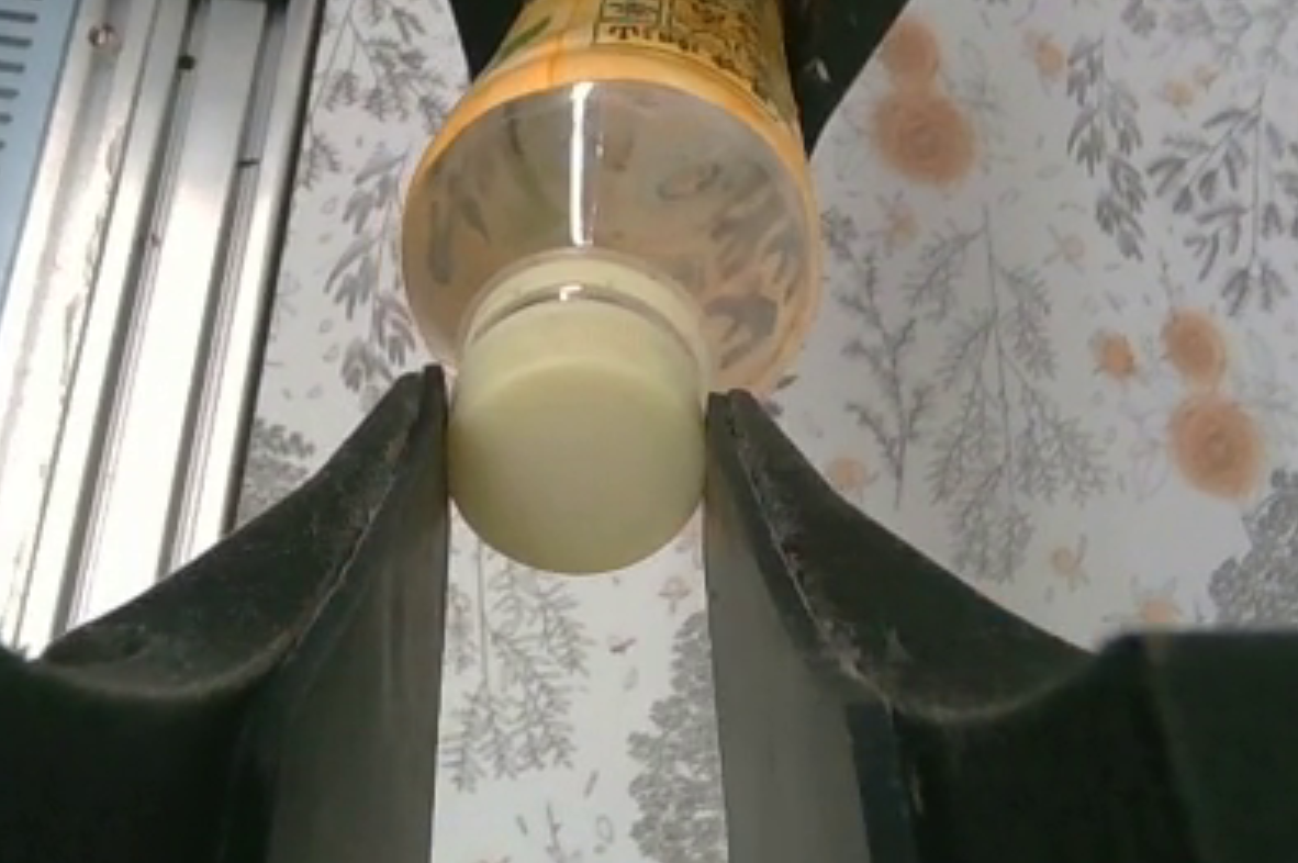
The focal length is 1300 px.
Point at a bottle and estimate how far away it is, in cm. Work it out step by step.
Position in the image: (611, 219)
Edges: (404, 256), (810, 190)
Span in pixels = √((810 - 404)² + (256 - 190)²) = 411 px
Actual span ≈ 5.8 cm
Depth = focal length × actual span / span in pixels = 1300 × 5.8 / 411 = 18.3 cm
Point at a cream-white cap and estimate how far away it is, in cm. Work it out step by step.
Position in the image: (574, 426)
Edges: (453, 407), (703, 416)
Span in pixels = √((703 - 453)² + (416 - 407)²) = 250 px
Actual span ≈ 2.7 cm
Depth = focal length × actual span / span in pixels = 1300 × 2.7 / 250 = 14.0 cm
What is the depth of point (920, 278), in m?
0.527
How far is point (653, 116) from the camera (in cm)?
17.3
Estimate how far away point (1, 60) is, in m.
0.490
